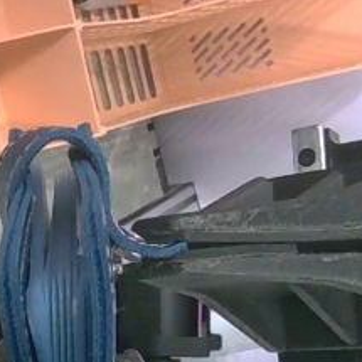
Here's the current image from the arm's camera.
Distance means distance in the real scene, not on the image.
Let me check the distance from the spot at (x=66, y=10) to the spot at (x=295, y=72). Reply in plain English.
The distance is about 276 mm.
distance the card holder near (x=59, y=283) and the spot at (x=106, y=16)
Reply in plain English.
Straight line: 645 mm.
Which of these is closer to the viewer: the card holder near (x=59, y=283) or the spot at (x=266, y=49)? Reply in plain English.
The card holder near (x=59, y=283), by the look of it.
